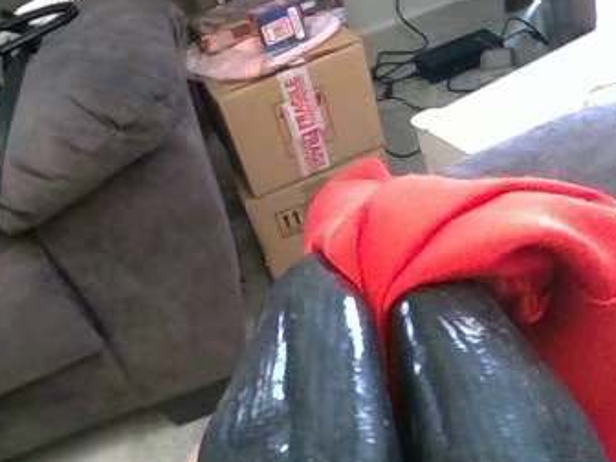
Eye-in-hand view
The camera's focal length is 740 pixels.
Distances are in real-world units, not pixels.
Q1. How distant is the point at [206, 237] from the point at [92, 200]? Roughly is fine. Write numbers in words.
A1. Fourteen centimetres.

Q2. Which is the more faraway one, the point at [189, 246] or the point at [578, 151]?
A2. The point at [189, 246].

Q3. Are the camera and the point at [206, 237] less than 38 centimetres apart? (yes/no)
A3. No.

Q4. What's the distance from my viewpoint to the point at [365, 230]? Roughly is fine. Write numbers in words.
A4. Eight centimetres.

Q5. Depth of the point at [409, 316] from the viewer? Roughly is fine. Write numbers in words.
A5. Seven centimetres.

